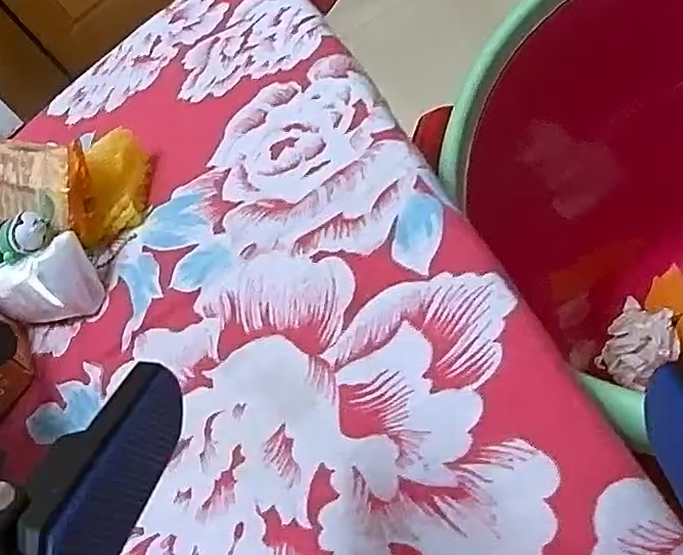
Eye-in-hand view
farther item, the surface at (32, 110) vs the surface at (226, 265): The surface at (32, 110)
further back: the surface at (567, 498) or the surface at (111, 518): The surface at (567, 498)
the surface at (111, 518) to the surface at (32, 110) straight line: 79.4in
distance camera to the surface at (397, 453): 6.7in
